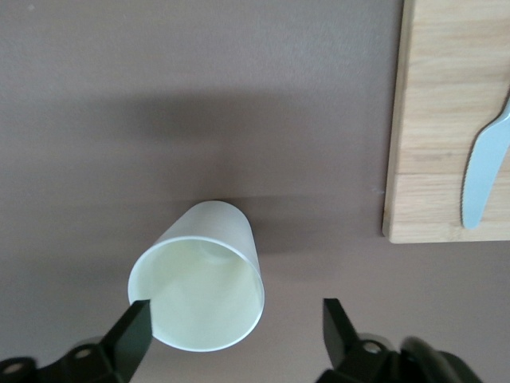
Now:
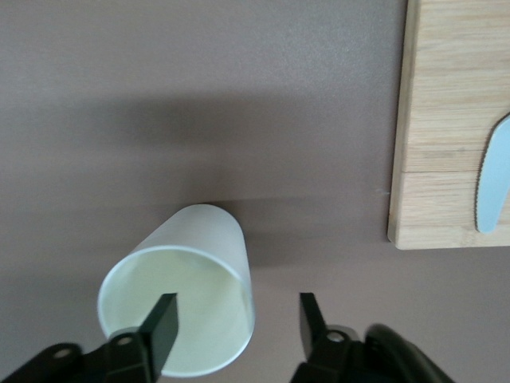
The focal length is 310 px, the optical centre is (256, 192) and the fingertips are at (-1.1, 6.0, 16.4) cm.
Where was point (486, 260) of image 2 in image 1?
[472, 254]
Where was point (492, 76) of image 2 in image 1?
[476, 89]
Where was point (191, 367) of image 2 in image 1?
[206, 344]
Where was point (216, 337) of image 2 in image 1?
[229, 318]
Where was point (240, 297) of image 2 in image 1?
[252, 282]
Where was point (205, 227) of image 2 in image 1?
[219, 221]
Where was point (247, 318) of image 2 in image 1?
[258, 300]
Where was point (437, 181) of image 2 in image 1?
[426, 182]
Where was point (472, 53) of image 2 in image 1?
[458, 68]
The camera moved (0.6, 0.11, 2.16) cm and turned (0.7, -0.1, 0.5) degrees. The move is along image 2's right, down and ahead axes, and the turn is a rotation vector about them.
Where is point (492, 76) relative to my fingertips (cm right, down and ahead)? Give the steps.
Same point in image 1: (476, 89)
Lens distortion: small
Corrected for the turn = (476, 89) rotated by (-0.7, 0.1, -0.5) degrees = (475, 91)
Shift in x = 475 - 492 = -17 px
Pixels from centre = 475 - 256 = 219 px
Depth = (focal length * move right - pixels from centre * move ahead) / shift = (310 * 0.6 - 219 * 2.16) / (-17) = (186 - 473.04) / (-17) = -287.04 / (-17) = 16.9 cm
Right of the camera: about 13.1 cm
Down from the camera: about -6.4 cm
Offset = (right, down, depth) - fingertips = (13.1, -6.4, 16.9) - (-1.1, 6.0, 16.4) = (14.2, -12.4, 0.5) cm
If I closed now, would that point be between the fingertips? no
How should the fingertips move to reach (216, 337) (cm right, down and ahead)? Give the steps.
Same point in image 1: (229, 318)
Lens distortion: small
Corrected for the turn = (229, 318) rotated by (-0.7, 0.1, -0.5) degrees = (231, 323)
Shift in x = 231 - 216 = 15 px
Pixels from centre = 231 - 256 = -25 px
Depth = (focal length * move right - pixels from centre * move ahead) / shift = (310 * 0.6 - (-25) * 2.16) / 15 = (186 - (-54)) / 15 = 240 / 15 = 16.0 cm
Right of the camera = (x - centre x) * depth / focal length = (216 - 256) * 16.0 / 310 = -2.1 cm
Down from the camera = (y - centre y) * depth / focal length = (337 - 192) * 16.0 / 310 = 7.5 cm
Offset = (right, down, depth) - fingertips = (-2.1, 7.5, 16.0) - (-1.1, 6.0, 16.4) = (-1.0, 1.5, -0.4) cm
If I closed now, would that point be between the fingertips? maybe
